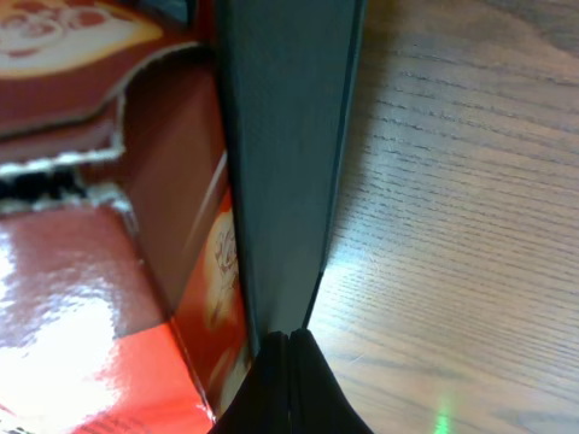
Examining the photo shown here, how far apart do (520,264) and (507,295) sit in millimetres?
22

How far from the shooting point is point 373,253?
175mm

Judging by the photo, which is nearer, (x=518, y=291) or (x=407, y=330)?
(x=518, y=291)

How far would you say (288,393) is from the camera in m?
0.067

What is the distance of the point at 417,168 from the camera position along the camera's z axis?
0.136 m

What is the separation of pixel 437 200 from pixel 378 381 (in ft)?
0.566

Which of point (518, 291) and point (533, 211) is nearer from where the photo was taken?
point (533, 211)

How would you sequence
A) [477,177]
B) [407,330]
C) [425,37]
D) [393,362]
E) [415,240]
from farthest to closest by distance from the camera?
[393,362]
[407,330]
[415,240]
[477,177]
[425,37]

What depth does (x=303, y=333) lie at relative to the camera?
0.087 meters

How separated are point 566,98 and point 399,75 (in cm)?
4.4

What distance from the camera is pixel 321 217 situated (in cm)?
15.2

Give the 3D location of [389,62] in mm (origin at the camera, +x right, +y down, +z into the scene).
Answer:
(29, -45, 113)

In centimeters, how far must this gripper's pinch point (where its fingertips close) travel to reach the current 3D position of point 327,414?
3.9

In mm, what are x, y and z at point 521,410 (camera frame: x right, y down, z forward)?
(139, 116, 235)

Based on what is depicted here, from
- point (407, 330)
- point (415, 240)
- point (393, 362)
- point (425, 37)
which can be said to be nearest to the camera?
point (425, 37)

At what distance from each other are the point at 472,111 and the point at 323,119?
44 mm

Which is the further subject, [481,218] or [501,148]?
[481,218]

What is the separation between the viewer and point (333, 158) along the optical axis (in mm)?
138

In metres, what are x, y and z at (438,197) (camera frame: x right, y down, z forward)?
(0.054, -0.007, 0.142)

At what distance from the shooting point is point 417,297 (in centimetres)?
18.7

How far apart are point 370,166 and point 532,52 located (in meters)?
0.058

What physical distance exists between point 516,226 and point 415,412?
0.668 feet

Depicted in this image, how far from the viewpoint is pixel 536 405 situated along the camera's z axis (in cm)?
22.6

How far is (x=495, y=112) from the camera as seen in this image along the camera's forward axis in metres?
0.114

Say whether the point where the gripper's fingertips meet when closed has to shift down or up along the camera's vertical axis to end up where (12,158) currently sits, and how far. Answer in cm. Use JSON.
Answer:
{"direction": "up", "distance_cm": 4.1}

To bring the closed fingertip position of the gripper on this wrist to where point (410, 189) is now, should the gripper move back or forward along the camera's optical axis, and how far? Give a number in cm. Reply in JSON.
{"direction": "forward", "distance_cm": 4.9}

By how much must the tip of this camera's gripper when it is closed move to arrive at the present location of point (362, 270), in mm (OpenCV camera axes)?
(36, -9, 91)
